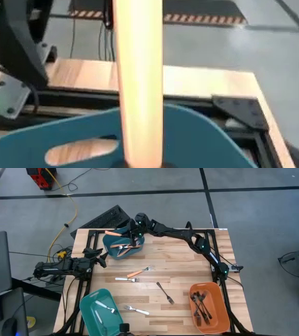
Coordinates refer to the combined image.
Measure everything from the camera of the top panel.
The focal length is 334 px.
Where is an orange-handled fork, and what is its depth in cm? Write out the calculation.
Position in the image: (138, 57)
Endpoints: (117, 67), (162, 66)
Size in pixels = sqrt((162 - 117)^2 + (67 - 66)^2) = 45 px
Actual size: about 1.3 cm
Depth = focal length * actual size / size in pixels = 334 * 1.3 / 45 = 9.6 cm
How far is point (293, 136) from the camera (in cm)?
155.9
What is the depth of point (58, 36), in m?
2.21
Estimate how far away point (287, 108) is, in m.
1.72
